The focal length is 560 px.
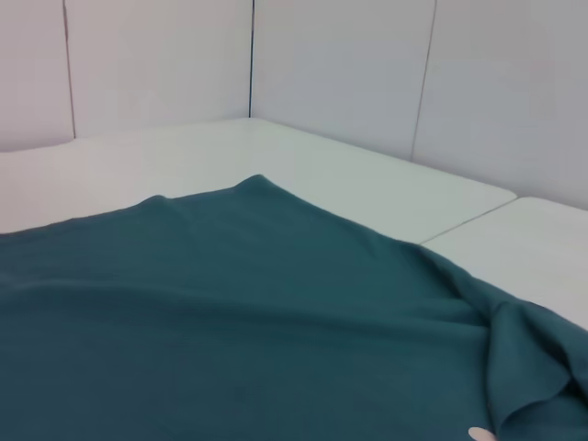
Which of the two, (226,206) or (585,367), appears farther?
(226,206)

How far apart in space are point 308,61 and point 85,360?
788mm

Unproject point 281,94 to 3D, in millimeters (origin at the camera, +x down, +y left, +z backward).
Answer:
(-259, 14, -1112)

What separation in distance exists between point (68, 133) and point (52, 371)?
0.61 meters

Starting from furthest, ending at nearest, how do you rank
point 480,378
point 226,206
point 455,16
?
point 455,16, point 226,206, point 480,378

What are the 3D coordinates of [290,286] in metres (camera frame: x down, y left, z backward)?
(0.057, -0.002, -0.511)

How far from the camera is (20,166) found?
776 mm

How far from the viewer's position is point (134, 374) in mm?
383

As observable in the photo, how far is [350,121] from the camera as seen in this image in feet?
3.34

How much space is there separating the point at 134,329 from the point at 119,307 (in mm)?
34

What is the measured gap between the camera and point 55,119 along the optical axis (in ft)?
2.90

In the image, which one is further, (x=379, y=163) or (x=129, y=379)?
(x=379, y=163)

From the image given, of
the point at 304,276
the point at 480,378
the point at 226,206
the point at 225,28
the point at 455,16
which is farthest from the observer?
the point at 225,28

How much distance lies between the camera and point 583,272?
1.921 ft

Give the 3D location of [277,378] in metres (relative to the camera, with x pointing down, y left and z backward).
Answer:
(0.107, 0.007, -0.387)

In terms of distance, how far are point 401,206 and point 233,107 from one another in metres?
0.53

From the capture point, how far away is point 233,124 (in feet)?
3.62

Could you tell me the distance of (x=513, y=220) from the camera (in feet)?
2.35

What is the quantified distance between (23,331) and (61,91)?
56.2cm

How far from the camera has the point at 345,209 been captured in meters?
0.71

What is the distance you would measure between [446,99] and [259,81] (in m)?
0.41

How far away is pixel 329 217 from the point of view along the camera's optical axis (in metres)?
0.67
